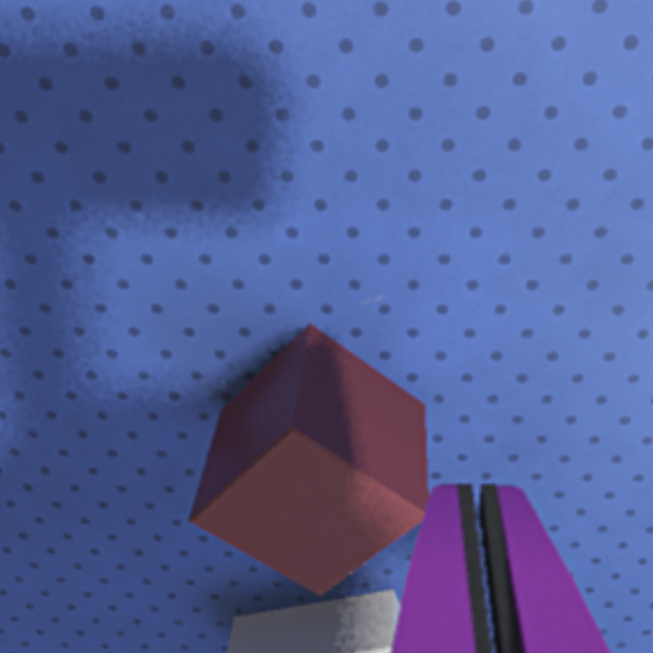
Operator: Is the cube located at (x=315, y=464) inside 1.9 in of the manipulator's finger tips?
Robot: no
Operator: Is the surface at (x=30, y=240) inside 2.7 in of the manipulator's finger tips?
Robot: no
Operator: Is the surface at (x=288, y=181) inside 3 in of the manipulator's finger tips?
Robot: no
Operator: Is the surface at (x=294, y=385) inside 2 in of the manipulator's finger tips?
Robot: no
